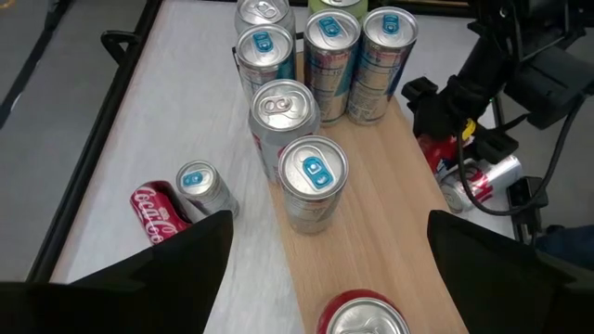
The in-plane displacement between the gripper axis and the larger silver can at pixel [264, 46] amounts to 4 centimeters to the left and 7 centimeters up.
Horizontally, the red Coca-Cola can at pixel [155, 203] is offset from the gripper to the left.
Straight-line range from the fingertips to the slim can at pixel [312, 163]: 12 centimeters.
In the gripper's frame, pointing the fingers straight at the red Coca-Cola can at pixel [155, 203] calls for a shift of 22 centimeters to the left and 14 centimeters down.
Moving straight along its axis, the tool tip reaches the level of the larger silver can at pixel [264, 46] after 19 centimeters.
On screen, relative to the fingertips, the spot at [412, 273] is lower.
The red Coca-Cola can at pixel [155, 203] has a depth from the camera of 43 centimeters.
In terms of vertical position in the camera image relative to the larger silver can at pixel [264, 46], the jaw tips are further down.
